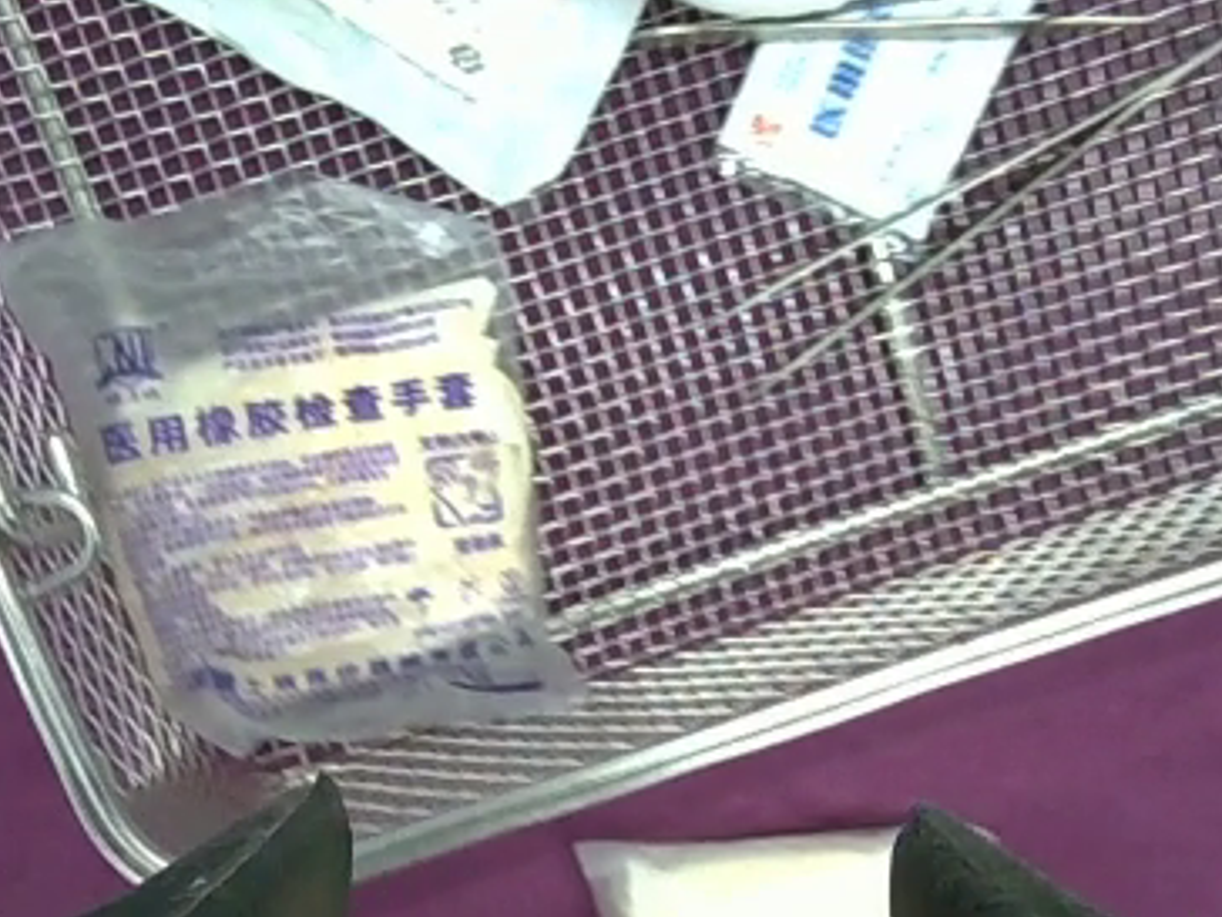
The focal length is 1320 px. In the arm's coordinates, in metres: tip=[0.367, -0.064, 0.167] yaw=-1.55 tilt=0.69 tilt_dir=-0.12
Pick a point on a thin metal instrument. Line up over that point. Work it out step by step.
Thin metal instrument: at (1089, 136)
Spot straight below the gripper: (552, 629)
Error right in the image ≈ 0.115 m
Error up in the image ≈ 0.103 m
Image right, in the arm's axes = (cos(yaw), sin(yaw)) = (cos(-1.55), sin(-1.55)) = (0.021, -1.000)
Image up, in the arm's axes = (-sin(yaw), cos(yaw)) = (1.000, 0.021)
Move = error right × image right + error up × image up = 0.115 × (0.021, -1.000) + 0.103 × (1.000, 0.021) = (0.105, -0.113) m
New position = tip + move = (0.367, -0.064) + (0.105, -0.113) = (0.472, -0.177) m
Distance to move = √(0.105² + (-0.113)²) = 0.154 m
Lined up already (within 0.02 m)? 0.154 ≥ 0.02, so no
